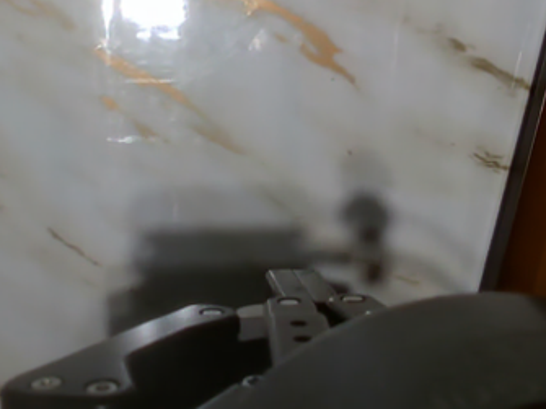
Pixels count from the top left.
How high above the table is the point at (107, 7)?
0 millimetres
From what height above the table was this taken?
435 millimetres
